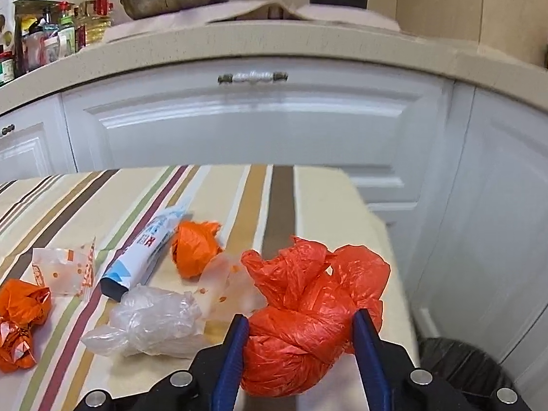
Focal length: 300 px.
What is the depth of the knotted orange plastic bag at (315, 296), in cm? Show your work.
Real size ≈ 6.6 cm
Edges: (315, 241), (315, 385)
Size in pixels = 385 − 241 = 144 px
Depth = focal length × real size / size in pixels = 300 × 6.6 / 144 = 13.8 cm
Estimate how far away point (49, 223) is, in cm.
28.5
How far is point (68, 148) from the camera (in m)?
0.451
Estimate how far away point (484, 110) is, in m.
0.447
